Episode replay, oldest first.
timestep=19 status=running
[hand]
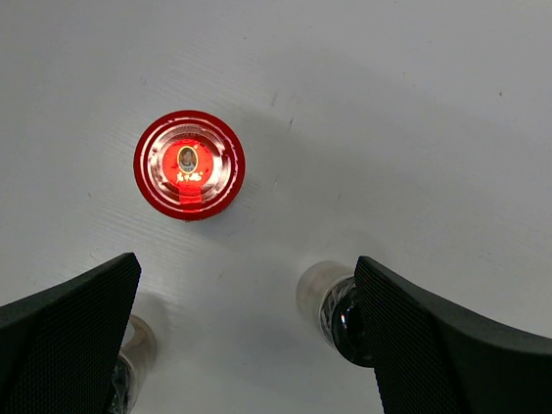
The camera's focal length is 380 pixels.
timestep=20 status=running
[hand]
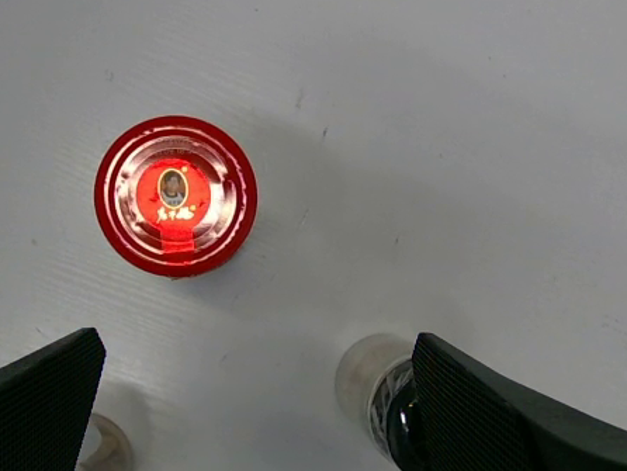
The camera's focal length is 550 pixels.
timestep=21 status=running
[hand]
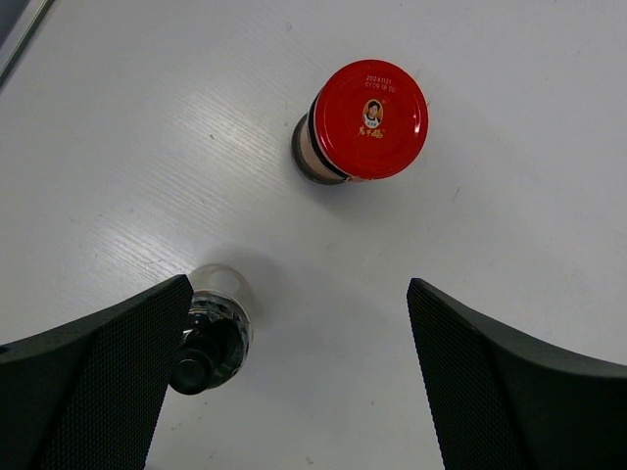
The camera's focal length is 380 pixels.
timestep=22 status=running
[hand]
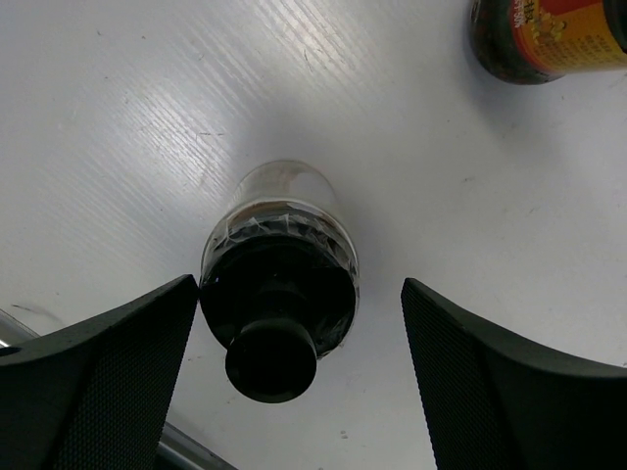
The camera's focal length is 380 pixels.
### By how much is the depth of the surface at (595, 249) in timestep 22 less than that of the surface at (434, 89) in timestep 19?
14.1 cm.

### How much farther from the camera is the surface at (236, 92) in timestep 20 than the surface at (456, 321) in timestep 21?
26.2 cm.

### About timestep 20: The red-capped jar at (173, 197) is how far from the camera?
22.1 cm.

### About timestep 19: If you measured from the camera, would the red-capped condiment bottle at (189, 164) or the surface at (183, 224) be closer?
The red-capped condiment bottle at (189, 164).

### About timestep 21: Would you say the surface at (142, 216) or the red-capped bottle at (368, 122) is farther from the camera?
The surface at (142, 216).

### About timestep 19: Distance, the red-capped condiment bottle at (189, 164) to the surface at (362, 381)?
28.1 cm.

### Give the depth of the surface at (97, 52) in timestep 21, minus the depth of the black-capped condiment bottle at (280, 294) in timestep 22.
19.2 cm.

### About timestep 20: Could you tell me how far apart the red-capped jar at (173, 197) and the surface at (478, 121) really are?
24.4 cm.

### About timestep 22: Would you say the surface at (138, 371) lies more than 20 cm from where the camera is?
No.

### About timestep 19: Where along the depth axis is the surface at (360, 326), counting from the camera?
26.0 cm.

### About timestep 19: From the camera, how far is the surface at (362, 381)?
37.4 cm.

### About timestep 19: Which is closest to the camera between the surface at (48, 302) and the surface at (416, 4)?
The surface at (48, 302).

